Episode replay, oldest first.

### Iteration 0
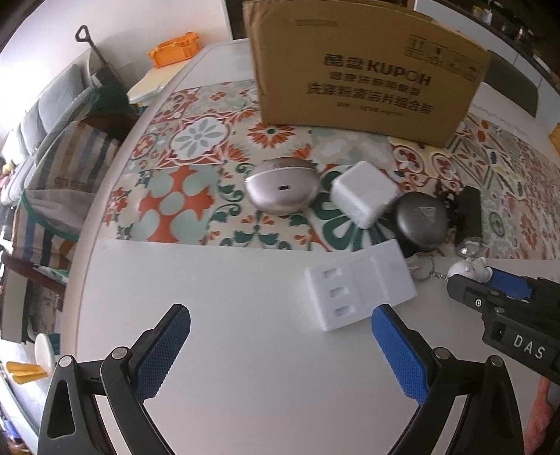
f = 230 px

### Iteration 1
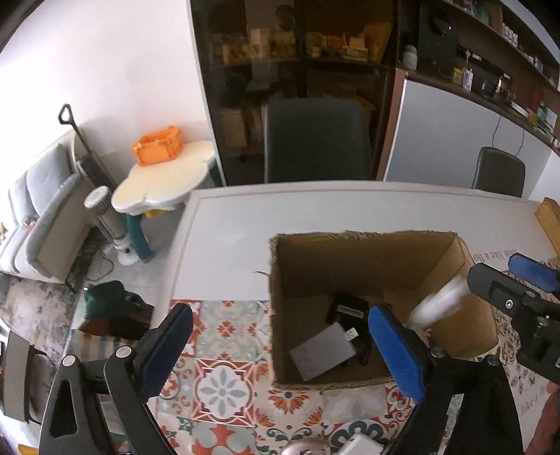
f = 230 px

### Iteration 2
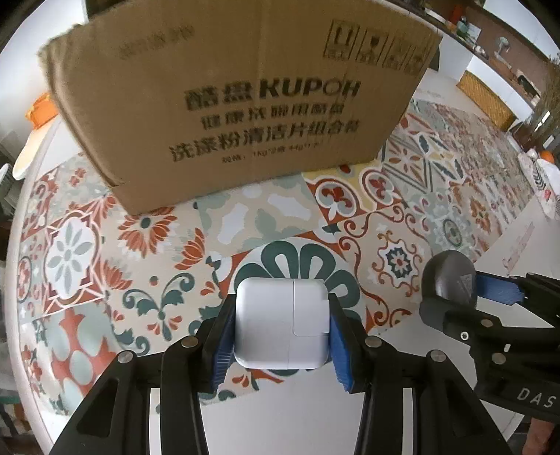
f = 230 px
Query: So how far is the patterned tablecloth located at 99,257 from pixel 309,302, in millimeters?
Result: 168 millimetres
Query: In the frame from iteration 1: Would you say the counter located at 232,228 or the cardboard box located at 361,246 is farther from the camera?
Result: The counter
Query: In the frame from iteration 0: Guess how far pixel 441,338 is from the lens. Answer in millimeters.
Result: 135 millimetres
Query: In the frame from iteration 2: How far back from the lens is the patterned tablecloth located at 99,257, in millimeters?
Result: 141 millimetres
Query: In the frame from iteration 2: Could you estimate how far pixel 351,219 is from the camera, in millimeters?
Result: 179 millimetres
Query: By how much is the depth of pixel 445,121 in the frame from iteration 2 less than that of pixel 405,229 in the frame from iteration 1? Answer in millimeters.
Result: 110 millimetres
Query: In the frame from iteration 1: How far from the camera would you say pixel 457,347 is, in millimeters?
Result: 192 millimetres
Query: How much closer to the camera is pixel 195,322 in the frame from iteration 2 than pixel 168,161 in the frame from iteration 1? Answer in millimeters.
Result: 1066 millimetres
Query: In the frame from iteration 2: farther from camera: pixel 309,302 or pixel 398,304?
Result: Pixel 398,304
